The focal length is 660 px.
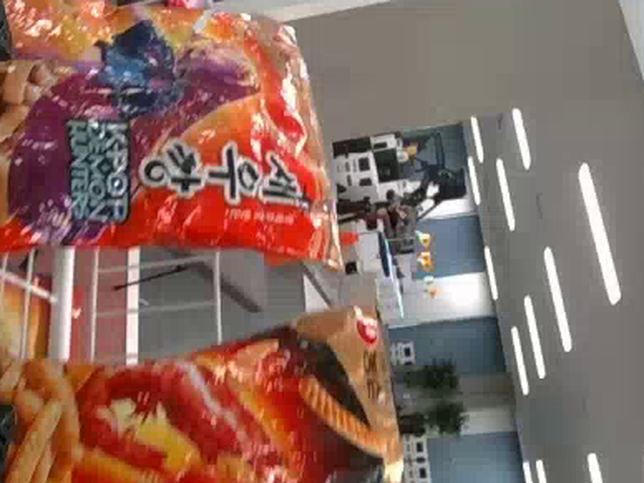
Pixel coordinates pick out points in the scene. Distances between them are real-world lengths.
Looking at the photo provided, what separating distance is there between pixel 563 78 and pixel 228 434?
7.847ft

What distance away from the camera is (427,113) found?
8.303 feet

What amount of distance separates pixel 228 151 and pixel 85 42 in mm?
91

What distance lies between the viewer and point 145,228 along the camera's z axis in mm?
318

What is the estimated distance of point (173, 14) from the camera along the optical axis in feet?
1.207

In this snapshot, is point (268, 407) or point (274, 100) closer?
point (268, 407)

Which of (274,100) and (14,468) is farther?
(274,100)

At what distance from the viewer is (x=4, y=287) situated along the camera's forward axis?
1.148 feet

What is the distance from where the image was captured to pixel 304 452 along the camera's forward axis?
0.915ft

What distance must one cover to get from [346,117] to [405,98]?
0.239 m

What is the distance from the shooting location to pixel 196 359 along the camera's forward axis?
0.935ft

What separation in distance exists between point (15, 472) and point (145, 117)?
0.572 ft

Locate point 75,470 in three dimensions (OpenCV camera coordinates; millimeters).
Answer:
(-99, 92, 257)

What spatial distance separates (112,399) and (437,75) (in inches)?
88.85

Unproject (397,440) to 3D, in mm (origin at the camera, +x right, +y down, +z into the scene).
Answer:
(34, 92, 308)

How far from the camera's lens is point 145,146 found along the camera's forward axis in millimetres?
324

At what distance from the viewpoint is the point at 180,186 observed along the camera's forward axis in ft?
1.061

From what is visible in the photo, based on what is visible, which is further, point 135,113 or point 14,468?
point 135,113

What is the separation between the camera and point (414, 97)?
2461 mm

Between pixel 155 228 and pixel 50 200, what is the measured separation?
2.01 inches

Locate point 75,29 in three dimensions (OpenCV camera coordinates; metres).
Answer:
(-0.126, -0.109, 0.323)

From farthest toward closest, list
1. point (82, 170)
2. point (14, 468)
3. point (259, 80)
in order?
point (259, 80) → point (82, 170) → point (14, 468)

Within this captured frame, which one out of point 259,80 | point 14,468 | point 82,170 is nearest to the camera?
point 14,468
